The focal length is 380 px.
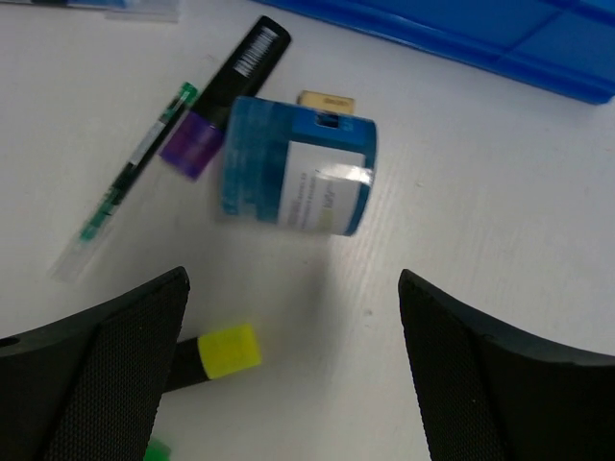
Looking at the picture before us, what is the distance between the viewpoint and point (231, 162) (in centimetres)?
17.5

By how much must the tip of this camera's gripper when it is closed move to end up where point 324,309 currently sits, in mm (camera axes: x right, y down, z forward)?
(17, 31, 93)

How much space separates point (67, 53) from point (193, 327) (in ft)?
0.601

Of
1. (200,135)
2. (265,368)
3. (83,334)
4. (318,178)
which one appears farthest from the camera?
(265,368)

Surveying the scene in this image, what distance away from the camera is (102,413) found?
88mm

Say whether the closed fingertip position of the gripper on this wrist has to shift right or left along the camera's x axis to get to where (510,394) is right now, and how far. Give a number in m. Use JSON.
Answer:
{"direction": "right", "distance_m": 0.043}

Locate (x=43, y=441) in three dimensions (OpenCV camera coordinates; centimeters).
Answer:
(-5.0, 3.9, 7.1)

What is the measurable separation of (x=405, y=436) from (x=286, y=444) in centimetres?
8.0

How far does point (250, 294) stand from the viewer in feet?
0.783

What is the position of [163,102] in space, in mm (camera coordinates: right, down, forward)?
(-88, -82, 230)

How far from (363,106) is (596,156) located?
16.5cm

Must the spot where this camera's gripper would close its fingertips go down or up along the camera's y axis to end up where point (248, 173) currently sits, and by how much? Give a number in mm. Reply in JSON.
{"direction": "up", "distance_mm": 46}

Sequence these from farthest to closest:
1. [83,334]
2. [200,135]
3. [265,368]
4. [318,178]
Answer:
[265,368] > [200,135] > [318,178] > [83,334]

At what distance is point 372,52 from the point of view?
23.9 centimetres

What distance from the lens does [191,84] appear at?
0.229 metres

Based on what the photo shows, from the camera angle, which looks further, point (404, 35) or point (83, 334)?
point (404, 35)

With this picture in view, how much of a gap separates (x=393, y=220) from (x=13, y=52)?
25.2 centimetres

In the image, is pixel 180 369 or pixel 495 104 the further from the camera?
pixel 495 104

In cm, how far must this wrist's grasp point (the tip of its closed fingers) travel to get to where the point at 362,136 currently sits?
7.8

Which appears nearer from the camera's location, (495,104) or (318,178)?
(318,178)

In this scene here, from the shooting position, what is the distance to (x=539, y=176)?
0.252m

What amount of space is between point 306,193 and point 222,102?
0.283 feet

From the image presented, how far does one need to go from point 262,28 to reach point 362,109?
3.05 inches

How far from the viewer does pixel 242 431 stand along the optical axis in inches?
9.51

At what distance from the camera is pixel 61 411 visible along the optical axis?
7.4cm

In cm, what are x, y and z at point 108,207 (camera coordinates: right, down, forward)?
(-12.0, -1.7, 22.5)

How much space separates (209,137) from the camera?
0.718ft
